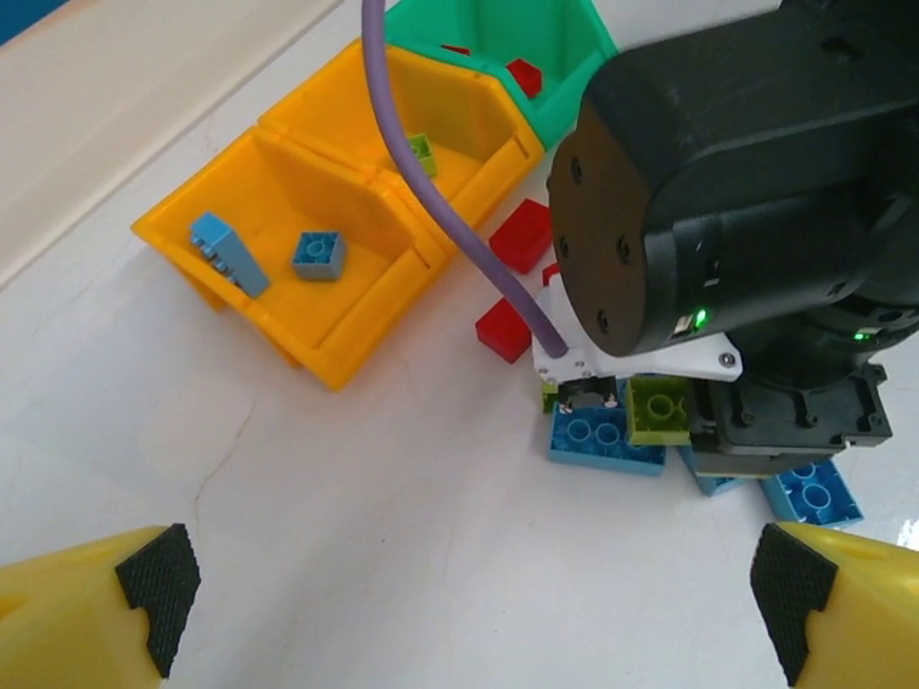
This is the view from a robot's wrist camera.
### What is the lateral distance, with direction, from the gripper tips to the blue brick at pixel (812, 494)?
1) right: 0.18m
2) left: 0.18m
1)

### In the direction the gripper is pointing, how far off is the blue brick at pixel (812, 494)?
1) 0.51m
2) 0.35m
3) 0.24m
4) 0.16m
4)

